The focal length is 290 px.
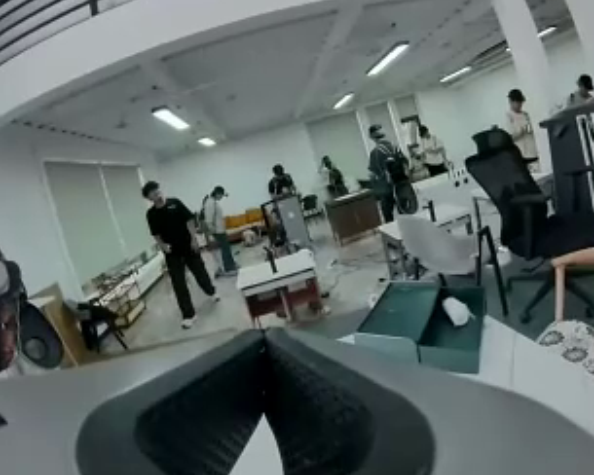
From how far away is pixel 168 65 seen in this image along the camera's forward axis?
2472mm

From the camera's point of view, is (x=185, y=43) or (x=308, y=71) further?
(x=308, y=71)

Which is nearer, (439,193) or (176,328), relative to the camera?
(176,328)

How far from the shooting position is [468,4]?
271.5cm

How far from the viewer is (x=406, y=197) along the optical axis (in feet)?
12.05

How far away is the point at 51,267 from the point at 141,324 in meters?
1.44

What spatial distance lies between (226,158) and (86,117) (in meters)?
2.70

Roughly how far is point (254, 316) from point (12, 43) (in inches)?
129.24

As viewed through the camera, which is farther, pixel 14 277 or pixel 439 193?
pixel 439 193

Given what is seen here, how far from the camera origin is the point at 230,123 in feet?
16.17

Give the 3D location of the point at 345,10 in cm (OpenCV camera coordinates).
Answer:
(49.4, -203.2, 220.4)

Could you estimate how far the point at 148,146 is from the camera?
5.28 m

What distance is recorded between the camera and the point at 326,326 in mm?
2245

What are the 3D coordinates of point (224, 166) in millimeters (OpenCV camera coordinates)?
(-1368, -1337, 5380)

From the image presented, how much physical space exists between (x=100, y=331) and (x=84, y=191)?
2072 mm

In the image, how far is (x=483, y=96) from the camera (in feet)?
17.79

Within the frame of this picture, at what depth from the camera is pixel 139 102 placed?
10.360 feet

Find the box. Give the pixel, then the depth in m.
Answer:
(419, 322), 0.624 m
